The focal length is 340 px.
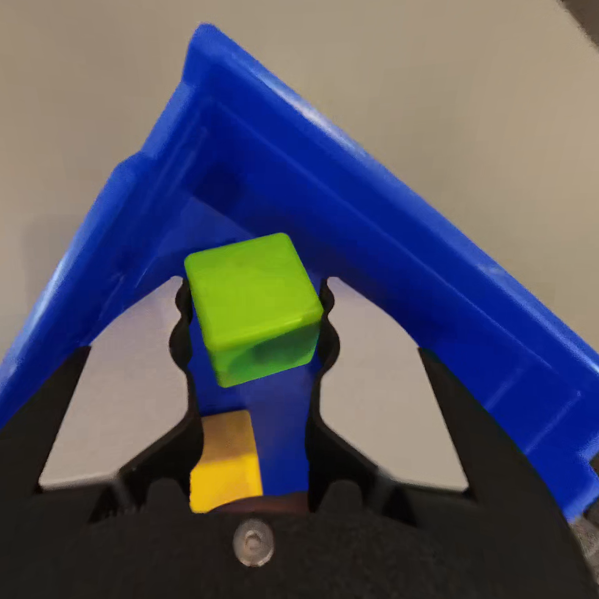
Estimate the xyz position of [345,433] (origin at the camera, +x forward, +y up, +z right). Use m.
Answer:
(0.070, -0.027, 0.008)

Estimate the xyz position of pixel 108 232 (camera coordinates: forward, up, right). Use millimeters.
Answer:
(82, 17, -49)

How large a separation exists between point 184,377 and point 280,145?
2.91 inches

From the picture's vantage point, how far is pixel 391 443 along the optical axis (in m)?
0.070

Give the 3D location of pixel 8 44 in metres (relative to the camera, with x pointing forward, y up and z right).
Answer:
(0.134, 0.110, -0.127)

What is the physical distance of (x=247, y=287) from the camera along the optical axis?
11.6 centimetres

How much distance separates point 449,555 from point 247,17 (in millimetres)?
204

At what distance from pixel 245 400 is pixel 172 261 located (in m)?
0.098

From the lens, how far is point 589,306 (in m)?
0.269

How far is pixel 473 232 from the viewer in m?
0.227

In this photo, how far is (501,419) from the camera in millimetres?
189

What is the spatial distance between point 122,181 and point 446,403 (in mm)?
90

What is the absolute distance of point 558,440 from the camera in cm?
16.9

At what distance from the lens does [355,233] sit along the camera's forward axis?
0.473 feet

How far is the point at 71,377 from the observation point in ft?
0.244

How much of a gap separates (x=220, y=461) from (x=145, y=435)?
4.80 inches

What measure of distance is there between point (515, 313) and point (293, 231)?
0.109 m

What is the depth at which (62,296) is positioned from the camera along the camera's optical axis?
8.1 centimetres
